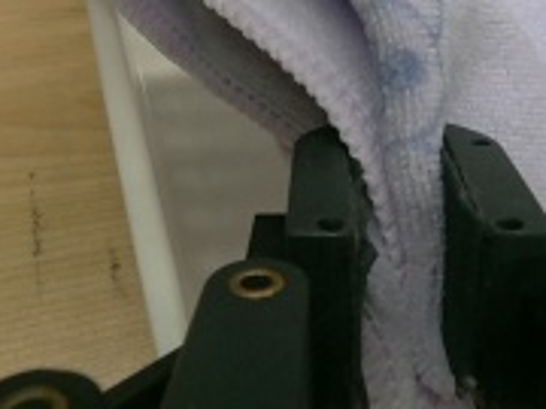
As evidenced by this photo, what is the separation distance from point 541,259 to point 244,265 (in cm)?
3.4

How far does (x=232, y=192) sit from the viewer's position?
0.211m

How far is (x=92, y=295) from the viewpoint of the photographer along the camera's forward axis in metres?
0.195

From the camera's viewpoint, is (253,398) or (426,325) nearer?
(253,398)

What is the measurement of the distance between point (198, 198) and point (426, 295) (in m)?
0.125

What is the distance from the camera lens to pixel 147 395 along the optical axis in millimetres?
70

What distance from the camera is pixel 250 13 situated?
9.0 cm

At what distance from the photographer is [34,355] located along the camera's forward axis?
0.186 meters

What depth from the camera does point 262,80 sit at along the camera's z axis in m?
0.117

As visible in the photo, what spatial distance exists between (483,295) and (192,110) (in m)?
0.160

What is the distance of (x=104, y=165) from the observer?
0.215 m

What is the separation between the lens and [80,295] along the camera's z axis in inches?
7.66

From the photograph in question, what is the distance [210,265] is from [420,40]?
0.123 metres

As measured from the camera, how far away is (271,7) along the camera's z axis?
0.298 ft

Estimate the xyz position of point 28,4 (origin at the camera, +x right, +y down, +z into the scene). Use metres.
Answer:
(-0.090, -0.075, 0.246)

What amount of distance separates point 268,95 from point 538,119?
2.02 inches

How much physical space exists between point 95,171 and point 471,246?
15.7 cm

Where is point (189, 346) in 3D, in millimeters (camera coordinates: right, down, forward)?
(-8, 13, 64)

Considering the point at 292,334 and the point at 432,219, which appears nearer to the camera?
the point at 292,334

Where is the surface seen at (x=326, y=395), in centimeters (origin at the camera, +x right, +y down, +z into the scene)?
(0.7, 2.3, 8.2)
